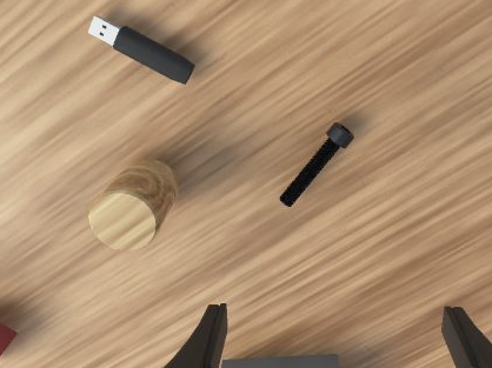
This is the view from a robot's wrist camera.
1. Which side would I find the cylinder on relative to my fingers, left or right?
left
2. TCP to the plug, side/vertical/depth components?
left by 82 mm, up by 77 mm, forward by 83 mm
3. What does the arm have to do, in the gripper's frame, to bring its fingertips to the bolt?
left by 4 mm, up by 23 mm, forward by 89 mm
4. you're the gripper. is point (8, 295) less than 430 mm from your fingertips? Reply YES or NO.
YES
